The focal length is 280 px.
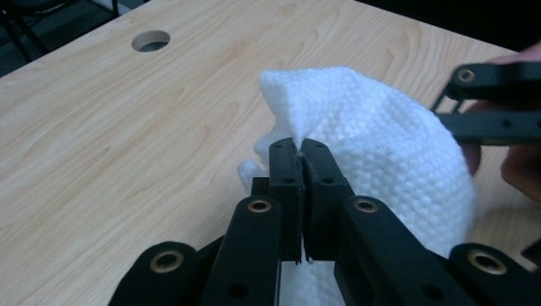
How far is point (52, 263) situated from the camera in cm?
20.2

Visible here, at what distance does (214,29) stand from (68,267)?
31.4 cm

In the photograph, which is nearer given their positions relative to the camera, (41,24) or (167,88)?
(167,88)

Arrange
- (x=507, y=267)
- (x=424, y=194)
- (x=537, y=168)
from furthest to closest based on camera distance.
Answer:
(x=537, y=168) → (x=424, y=194) → (x=507, y=267)

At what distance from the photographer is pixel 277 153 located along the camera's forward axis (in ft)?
0.327

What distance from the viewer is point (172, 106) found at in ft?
0.961

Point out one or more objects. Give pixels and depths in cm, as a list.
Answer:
- white wipe (383, 147): 10.0 cm

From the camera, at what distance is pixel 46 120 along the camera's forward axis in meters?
0.284

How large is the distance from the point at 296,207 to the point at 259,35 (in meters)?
0.336

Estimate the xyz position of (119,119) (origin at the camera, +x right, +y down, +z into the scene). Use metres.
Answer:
(-0.156, -0.035, 0.284)

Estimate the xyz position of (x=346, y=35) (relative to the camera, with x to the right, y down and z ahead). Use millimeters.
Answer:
(101, -157, 367)

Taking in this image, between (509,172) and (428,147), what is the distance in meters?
0.085

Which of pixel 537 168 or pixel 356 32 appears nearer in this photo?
pixel 537 168

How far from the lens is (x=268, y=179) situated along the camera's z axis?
94 millimetres

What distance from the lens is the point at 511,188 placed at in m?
0.234

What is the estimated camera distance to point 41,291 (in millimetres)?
191

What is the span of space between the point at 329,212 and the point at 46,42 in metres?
1.816

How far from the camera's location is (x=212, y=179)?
9.52 inches
